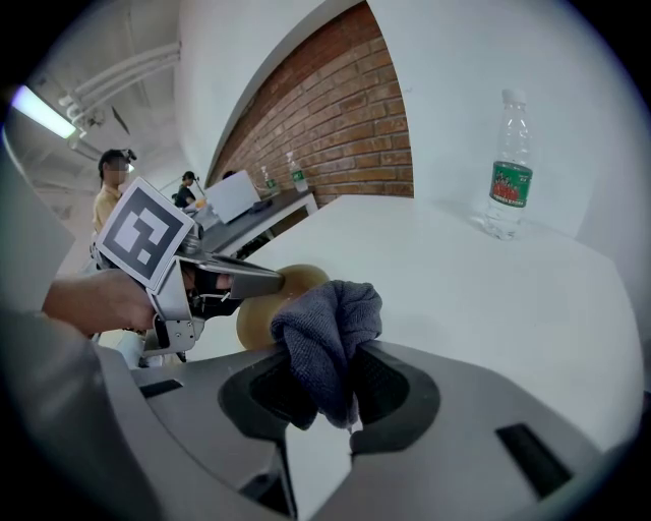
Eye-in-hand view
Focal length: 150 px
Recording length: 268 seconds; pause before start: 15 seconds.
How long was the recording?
268 seconds

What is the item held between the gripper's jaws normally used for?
Wiping or drying things

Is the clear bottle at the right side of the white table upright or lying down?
Upright

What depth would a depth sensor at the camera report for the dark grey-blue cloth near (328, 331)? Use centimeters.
8.7 cm

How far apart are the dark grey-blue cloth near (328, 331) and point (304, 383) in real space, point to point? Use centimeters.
3.3 cm

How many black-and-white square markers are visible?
One

